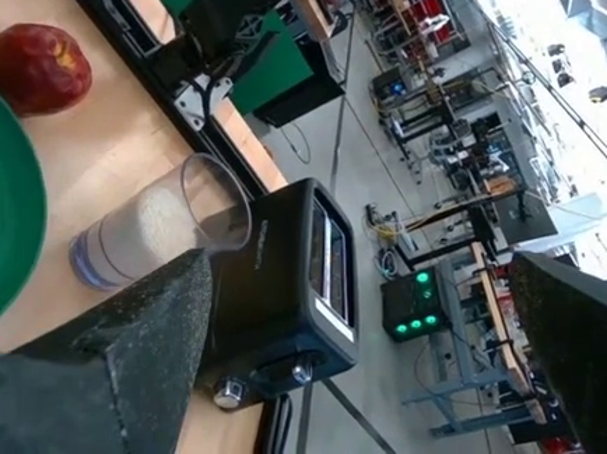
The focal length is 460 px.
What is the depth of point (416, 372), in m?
3.455
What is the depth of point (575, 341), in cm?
8.2
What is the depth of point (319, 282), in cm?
45.9
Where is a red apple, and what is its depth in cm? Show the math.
Position in the image: (34, 64)
Opposite edges: (4, 98), (71, 37)
Size in pixels = √((71 − 4)² + (98 − 37)²) = 91 px
Real size ≈ 7.3 cm
Depth = focal length × real size / size in pixels = 460 × 7.3 / 91 = 36.9 cm
